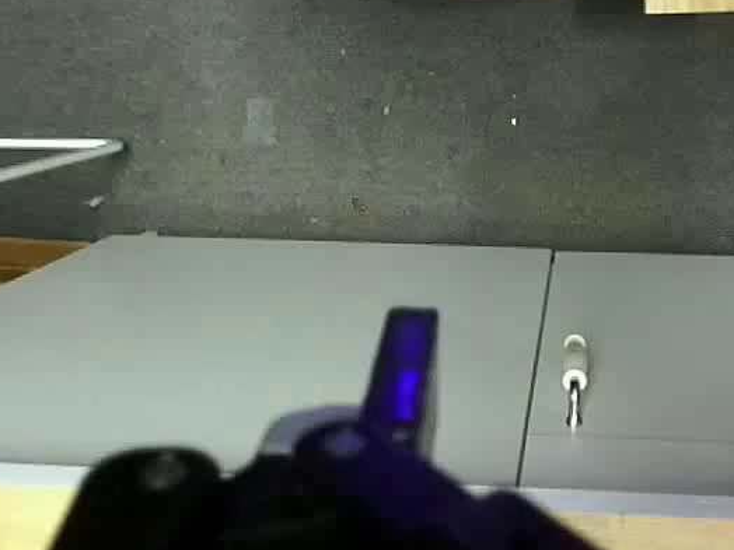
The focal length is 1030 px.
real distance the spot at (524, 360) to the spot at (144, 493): 88 centimeters
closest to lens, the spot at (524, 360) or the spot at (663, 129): The spot at (524, 360)
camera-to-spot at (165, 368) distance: 96 centimeters
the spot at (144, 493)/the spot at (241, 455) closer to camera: The spot at (144, 493)
